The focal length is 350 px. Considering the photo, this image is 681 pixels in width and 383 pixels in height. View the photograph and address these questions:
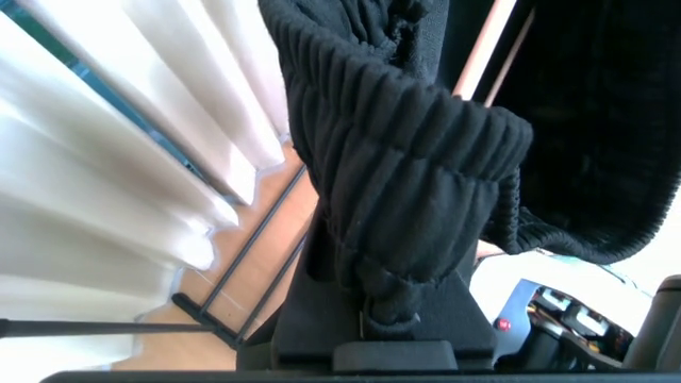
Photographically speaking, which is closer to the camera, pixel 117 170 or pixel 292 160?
pixel 117 170

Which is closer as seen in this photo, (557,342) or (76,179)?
(76,179)

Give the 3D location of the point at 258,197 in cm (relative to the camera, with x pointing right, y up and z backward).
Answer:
(-30.4, -2.1, -135.1)

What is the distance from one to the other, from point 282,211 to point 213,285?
14.31 inches

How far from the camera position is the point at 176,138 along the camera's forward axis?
827mm

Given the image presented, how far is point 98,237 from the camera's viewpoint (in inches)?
32.41

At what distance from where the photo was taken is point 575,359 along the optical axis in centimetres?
84.5

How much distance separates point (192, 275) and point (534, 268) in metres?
1.120

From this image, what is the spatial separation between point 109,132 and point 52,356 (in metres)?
0.641

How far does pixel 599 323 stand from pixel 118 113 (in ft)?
4.080

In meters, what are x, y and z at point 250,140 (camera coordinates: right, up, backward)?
(-0.281, 0.167, -1.139)

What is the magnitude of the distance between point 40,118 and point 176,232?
0.529 metres

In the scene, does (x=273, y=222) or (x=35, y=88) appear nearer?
(x=35, y=88)

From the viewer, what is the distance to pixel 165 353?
119.7 centimetres

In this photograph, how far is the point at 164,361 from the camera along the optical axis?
3.899 feet

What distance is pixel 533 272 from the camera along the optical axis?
36.41 inches

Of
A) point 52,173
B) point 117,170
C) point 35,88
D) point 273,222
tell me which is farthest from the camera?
point 273,222

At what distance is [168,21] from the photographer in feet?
2.174

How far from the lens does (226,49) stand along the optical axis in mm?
882

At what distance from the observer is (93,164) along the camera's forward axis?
2.457ft

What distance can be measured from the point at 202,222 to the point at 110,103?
608 mm

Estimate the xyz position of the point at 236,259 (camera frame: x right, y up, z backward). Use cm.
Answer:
(-36.3, -24.6, -126.8)

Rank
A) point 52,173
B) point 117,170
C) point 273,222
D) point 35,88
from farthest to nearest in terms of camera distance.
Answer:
point 273,222, point 117,170, point 52,173, point 35,88
